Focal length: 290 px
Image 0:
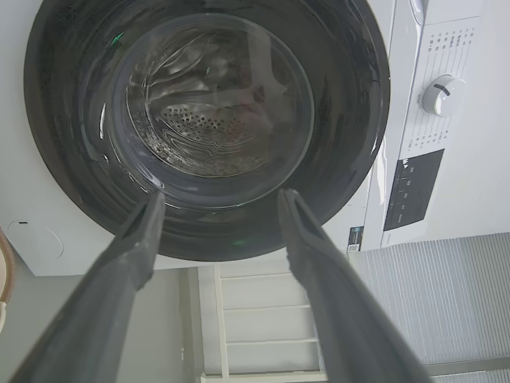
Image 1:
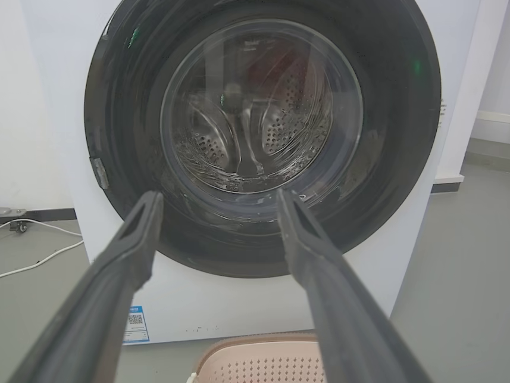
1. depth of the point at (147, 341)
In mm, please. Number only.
612
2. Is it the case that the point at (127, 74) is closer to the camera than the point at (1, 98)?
yep
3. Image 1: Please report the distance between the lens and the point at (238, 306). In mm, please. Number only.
596
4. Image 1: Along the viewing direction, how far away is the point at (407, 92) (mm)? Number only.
409
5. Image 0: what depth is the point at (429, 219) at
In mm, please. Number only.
609
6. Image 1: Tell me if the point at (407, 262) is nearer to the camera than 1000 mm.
yep
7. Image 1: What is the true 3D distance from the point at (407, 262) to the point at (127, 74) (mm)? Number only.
597
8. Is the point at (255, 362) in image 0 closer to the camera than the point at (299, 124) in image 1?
nope
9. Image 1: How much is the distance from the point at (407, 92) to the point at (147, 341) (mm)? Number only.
659
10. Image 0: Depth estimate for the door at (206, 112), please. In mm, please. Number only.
466
